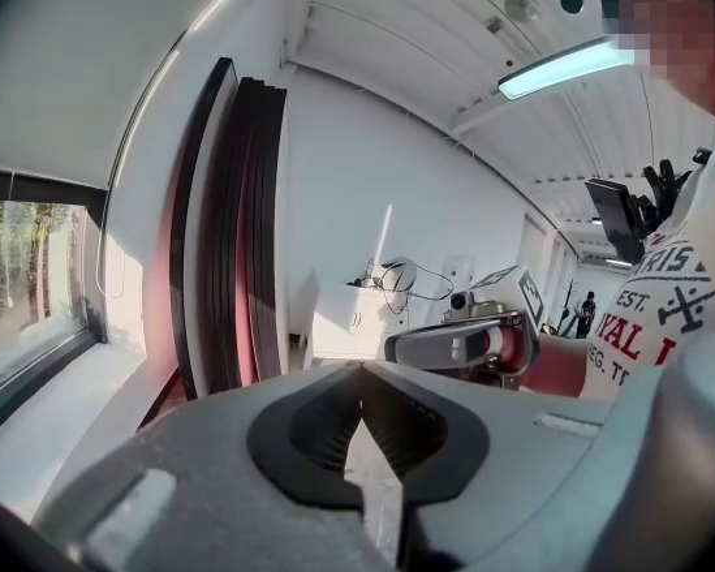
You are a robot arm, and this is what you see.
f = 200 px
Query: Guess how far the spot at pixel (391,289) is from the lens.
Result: approximately 164 cm
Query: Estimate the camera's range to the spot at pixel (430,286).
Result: approximately 235 cm
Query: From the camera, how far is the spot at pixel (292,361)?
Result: approximately 161 cm
